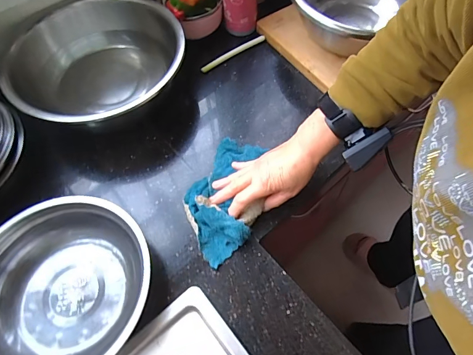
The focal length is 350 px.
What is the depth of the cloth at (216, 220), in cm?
54.2
